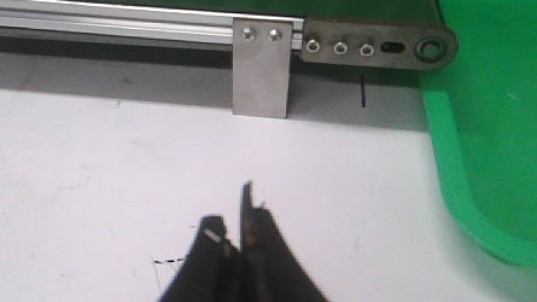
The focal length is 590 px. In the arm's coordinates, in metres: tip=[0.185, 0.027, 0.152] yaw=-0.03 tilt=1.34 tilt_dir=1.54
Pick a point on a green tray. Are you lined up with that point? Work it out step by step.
Green tray: pixel (532, 121)
Going straight down, the gripper lands: below the image
Gap right in the image ≈ 0.180 m
Gap up in the image ≈ 0.213 m
Image right, in the arm's axes = (cos(yaw), sin(yaw)) = (cos(-0.03), sin(-0.03)) = (1.000, -0.030)
Image up, in the arm's axes = (-sin(yaw), cos(yaw)) = (0.030, 1.000)
Move = gap right × image right + gap up × image up = 0.180 × (1.000, -0.030) + 0.213 × (0.030, 1.000) = (0.186, 0.208) m
Target = tip + move = (0.185, 0.027) + (0.186, 0.208) = (0.371, 0.235) m
Length of the move = √(0.186² + 0.208²) = 0.279 m
Lined up (within 0.02 m)? 0.279 ≥ 0.02, so no
